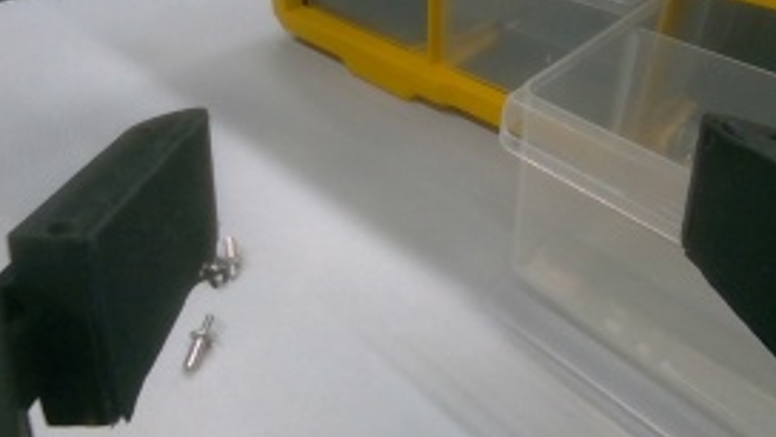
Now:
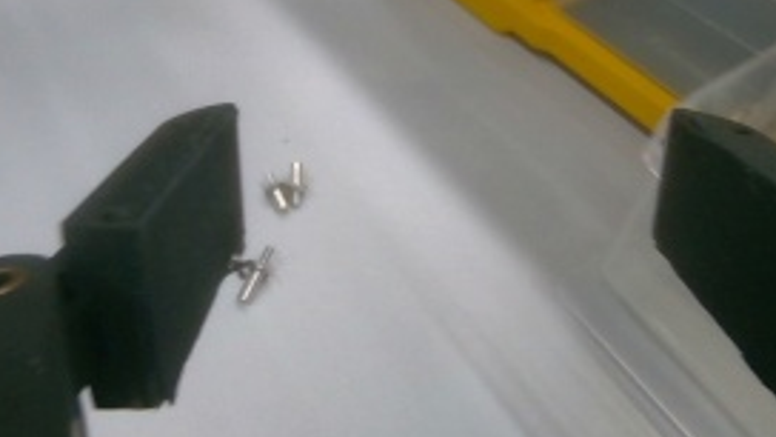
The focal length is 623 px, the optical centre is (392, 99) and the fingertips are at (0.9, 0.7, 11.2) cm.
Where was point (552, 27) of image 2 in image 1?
[449, 82]
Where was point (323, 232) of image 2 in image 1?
[260, 293]
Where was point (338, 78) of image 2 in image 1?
[262, 162]
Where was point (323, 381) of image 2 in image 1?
[273, 425]
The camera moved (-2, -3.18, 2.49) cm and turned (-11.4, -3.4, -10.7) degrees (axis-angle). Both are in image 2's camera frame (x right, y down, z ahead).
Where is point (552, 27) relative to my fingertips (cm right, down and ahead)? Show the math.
Same point in image 1: (449, 82)
Lens distortion: small
With the camera's turn undone = (449, 82) rotated by (11.4, 3.4, 10.7) degrees = (502, -29)
Disparity in y = -29 - 27 = -56 px
Pixels from centre = -29 - 99 = -128 px
Depth = (focal length * move down - pixels from centre * move ahead) / disparity = (623 * (-3.18) - (-128) * 2.49) / (-56) = (-1981.14 - (-318.72)) / (-56) = -1662.42 / (-56) = 29.7 cm
Right of the camera = (x - centre x) * depth / focal length = (552 - 392) * 29.7 / 623 = 7.6 cm
Down from the camera = (y - centre y) * depth / focal length = (27 - 99) * 29.7 / 623 = -3.4 cm
Offset = (right, down, depth) - fingertips = (7.6, -3.4, 29.7) - (0.9, 0.7, 11.2) = (6.7, -4.1, 18.5) cm
Between the fingers? no
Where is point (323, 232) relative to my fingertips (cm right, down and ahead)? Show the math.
Same point in image 1: (260, 293)
Lens distortion: small
With the camera's turn undone = (260, 293) rotated by (11.4, 3.4, 10.7) degrees = (281, 140)
Disparity in y = 140 - 232 = -92 px
Pixels from centre = 140 - 99 = 41 px
Depth = (focal length * move down - pixels from centre * move ahead) / disparity = (623 * (-3.18) - 41 * 2.49) / (-92) = (-1981.14 - 102.09) / (-92) = -2083.23 / (-92) = 22.6 cm
Right of the camera = (x - centre x) * depth / focal length = (323 - 392) * 22.6 / 623 = -2.5 cm
Down from the camera = (y - centre y) * depth / focal length = (232 - 99) * 22.6 / 623 = 4.8 cm
Offset = (right, down, depth) - fingertips = (-2.5, 4.8, 22.6) - (0.9, 0.7, 11.2) = (-3.4, 4.1, 11.4) cm
Between the fingers? no
